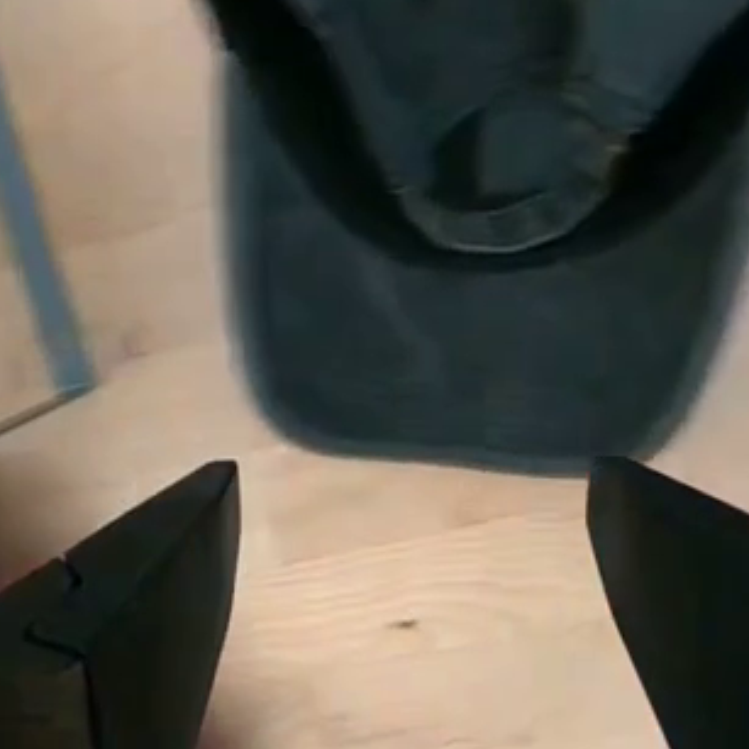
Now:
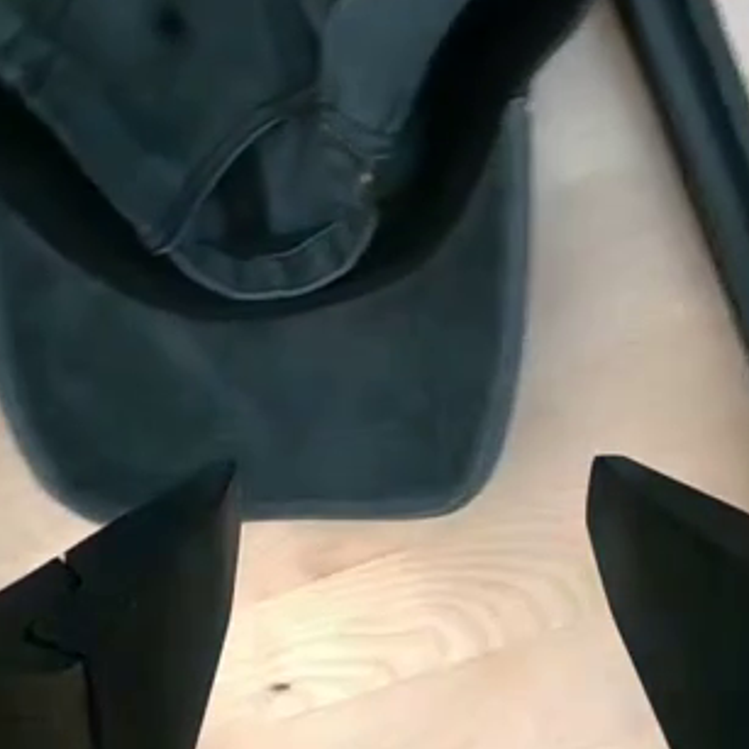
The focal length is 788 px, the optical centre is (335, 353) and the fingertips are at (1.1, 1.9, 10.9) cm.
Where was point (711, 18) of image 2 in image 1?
out of view
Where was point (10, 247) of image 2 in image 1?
[262, 168]
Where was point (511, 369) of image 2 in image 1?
[708, 345]
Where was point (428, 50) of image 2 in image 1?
[707, 34]
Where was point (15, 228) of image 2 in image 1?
[271, 150]
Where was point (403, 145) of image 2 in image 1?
[657, 123]
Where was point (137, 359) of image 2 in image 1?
[345, 291]
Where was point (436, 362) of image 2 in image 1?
[623, 333]
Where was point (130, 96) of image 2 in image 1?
[382, 42]
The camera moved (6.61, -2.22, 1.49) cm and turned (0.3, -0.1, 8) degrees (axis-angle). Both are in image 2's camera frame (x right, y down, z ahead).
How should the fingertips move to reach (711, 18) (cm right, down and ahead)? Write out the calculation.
Same point in image 1: out of view, so can't triangulate
Depth ≈ 22.6 cm
Right of the camera = (x − centre x) × depth / focal length = (711 − 335) × 22.6 / 788 = 10.8 cm
Down from the camera = (y − centre y) × depth / focal length = (18 − 353) × 22.6 / 788 = -9.6 cm
From the fingertips = (right, down, depth) − fingertips = (10.8, -9.6, 22.6) − (1.1, 1.9, 10.9) = (9.7, -11.5, 11.7) cm
Between the fingers? no
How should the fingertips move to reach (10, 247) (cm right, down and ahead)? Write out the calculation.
Same point in image 1: (262, 168)
Lens distortion: small
Corrected for the turn = (262, 168) rotated by (-0.3, 0.1, -8) degrees = (239, 184)
Shift in x = 239 − 10 = 229 px
Pixels from centre = 239 − 335 = -96 px
Depth = (focal length × move right − pixels from centre × move ahead) / shift = (788 × 6.61 − (-96) × 1.49) / 229 = (5208.68 − (-143.04)) / 229 = 5351.72 / 229 = 23.4 cm
Right of the camera = (x − centre x) × depth / focal length = (10 − 335) × 23.4 / 788 = -9.7 cm
Down from the camera = (y − centre y) × depth / focal length = (247 − 353) × 23.4 / 788 = -3.1 cm
From the fingertips = (right, down, depth) − fingertips = (-9.7, -3.1, 23.4) − (1.1, 1.9, 10.9) = (-10.8, -5.0, 12.5) cm
Between the fingers? no
